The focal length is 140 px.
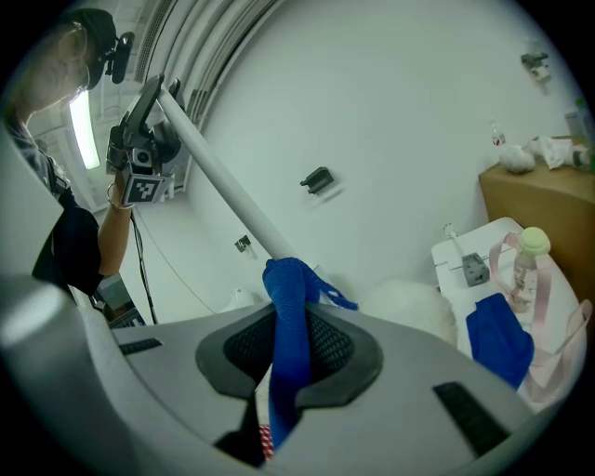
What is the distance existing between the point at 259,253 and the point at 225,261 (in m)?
1.00

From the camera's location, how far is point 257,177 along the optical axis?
3.792ft

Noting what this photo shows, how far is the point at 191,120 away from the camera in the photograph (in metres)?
1.17

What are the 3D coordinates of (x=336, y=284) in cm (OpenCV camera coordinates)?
(34.8, 42.1, 110.0)

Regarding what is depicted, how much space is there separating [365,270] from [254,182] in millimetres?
1161

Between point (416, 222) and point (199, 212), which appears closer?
point (416, 222)

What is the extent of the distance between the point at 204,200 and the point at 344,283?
213.9 cm

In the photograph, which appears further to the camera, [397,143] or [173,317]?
[173,317]

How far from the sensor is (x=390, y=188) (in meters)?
0.66

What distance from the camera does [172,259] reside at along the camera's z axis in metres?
1.79

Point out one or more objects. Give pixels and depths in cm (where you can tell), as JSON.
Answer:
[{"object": "small grey fitting", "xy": [473, 267]}, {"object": "clear bottle", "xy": [528, 270]}, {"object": "white bench", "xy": [483, 238]}, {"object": "small dark bracket", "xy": [318, 178], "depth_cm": 82.2}, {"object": "brown cardboard box", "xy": [535, 200]}, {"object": "plain white wall", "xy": [390, 111]}]

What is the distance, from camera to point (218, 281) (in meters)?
2.12

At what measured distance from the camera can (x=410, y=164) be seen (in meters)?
0.56

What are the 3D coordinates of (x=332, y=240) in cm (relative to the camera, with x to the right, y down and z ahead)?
(27.4, 4.9, 98.1)

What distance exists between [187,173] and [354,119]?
2.43 meters

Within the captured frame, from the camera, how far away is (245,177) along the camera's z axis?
1233 mm

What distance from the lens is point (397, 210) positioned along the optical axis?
0.68 m

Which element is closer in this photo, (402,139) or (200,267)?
(402,139)
